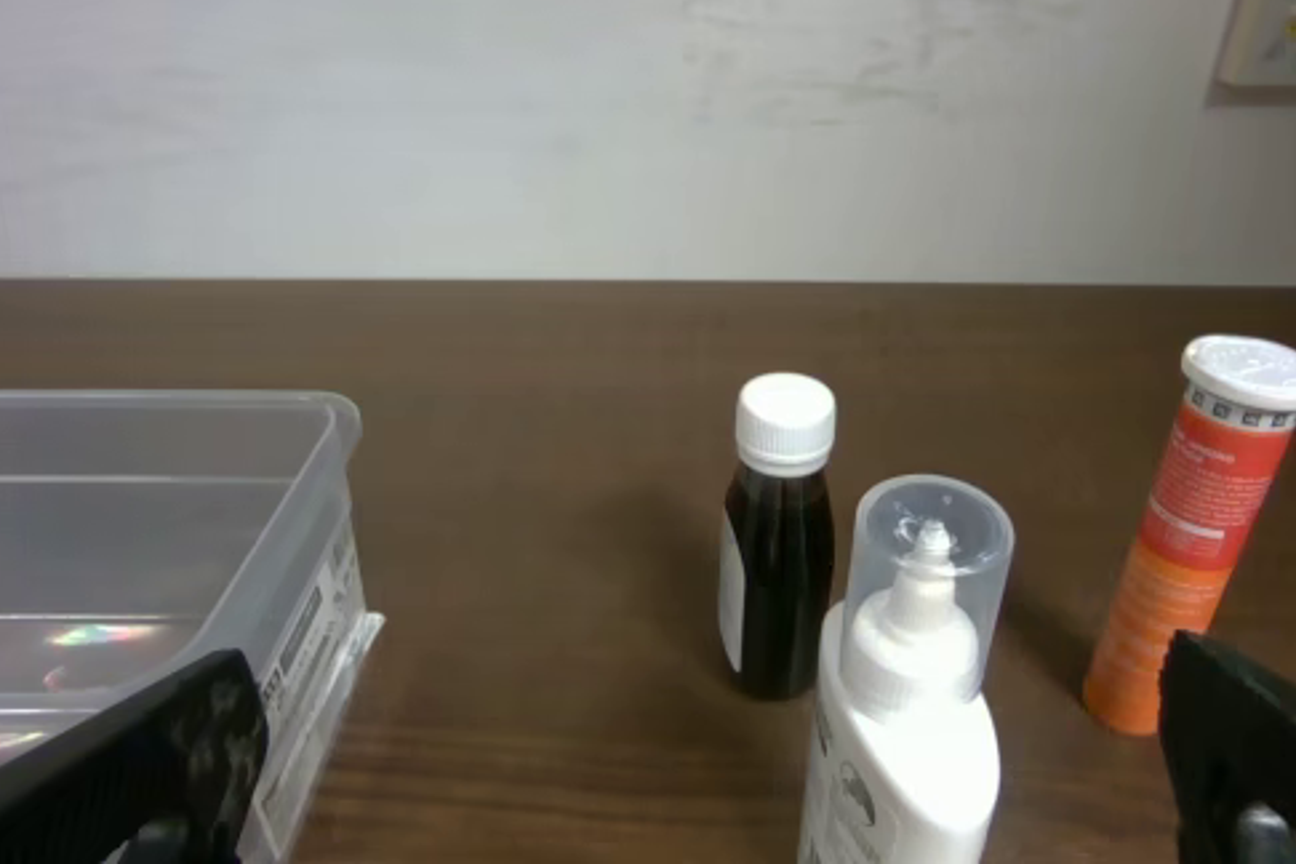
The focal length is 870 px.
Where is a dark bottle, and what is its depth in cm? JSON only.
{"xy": [774, 540], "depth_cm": 27.1}
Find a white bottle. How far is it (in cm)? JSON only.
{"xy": [905, 772], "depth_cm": 17.0}
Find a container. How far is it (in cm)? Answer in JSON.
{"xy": [1254, 382], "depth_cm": 22.6}
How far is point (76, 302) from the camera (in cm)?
59.9
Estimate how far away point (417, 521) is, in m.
0.390
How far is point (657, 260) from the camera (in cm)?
62.4
